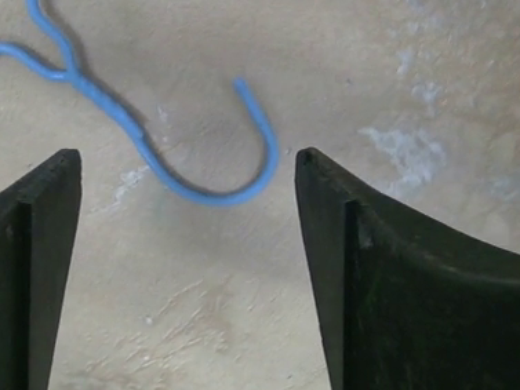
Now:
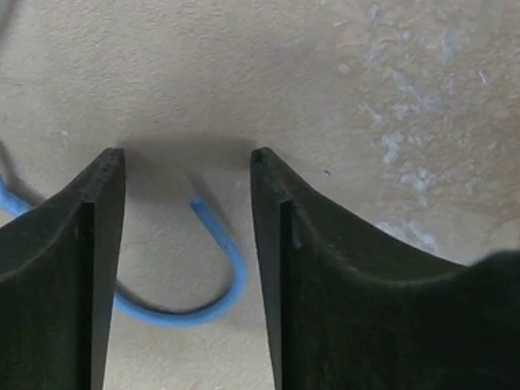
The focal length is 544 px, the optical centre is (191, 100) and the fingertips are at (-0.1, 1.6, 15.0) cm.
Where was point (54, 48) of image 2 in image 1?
out of view
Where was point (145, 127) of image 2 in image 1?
[198, 36]
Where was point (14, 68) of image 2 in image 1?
out of view
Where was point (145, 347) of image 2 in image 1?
[187, 239]
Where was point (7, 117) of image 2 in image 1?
[84, 25]
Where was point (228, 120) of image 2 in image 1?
[267, 32]
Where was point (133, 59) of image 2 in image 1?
out of view
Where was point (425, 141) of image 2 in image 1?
[433, 56]
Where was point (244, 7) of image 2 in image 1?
out of view
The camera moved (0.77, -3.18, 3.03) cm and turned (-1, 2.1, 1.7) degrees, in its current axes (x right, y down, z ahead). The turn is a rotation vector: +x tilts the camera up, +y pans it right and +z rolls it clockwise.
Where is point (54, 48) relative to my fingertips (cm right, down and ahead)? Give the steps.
In image 1: out of view, so can't triangulate
Depth ≈ 14.2 cm
Right of the camera = (x - centre x) * depth / focal length = (54 - 191) * 14.2 / 544 = -3.6 cm
Down from the camera = (y - centre y) * depth / focal length = (48 - 100) * 14.2 / 544 = -1.4 cm
Offset = (right, down, depth) - fingertips = (-3.6, -1.4, 14.2) - (-0.1, 1.6, 15.0) = (-3.5, -3.0, -0.8) cm
Between the fingers? no
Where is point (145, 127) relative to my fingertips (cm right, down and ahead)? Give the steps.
In image 1: (198, 36)
Lens distortion: small
With the camera's turn undone = (198, 36) rotated by (1, -2.1, -1.7) degrees = (176, 26)
Disparity in y = 26 - 127 = -101 px
Pixels from centre = 26 - 100 = -74 px
Depth = (focal length * move down - pixels from centre * move ahead) / disparity = (544 * (-3.18) - (-74) * 3.03) / (-101) = (-1729.92 - (-224.22)) / (-101) = -1505.7 / (-101) = 14.9 cm
Right of the camera = (x - centre x) * depth / focal length = (145 - 191) * 14.9 / 544 = -1.3 cm
Down from the camera = (y - centre y) * depth / focal length = (127 - 100) * 14.9 / 544 = 0.7 cm
Offset = (right, down, depth) - fingertips = (-1.3, 0.7, 14.9) - (-0.1, 1.6, 15.0) = (-1.2, -0.9, -0.1) cm
Between the fingers? maybe
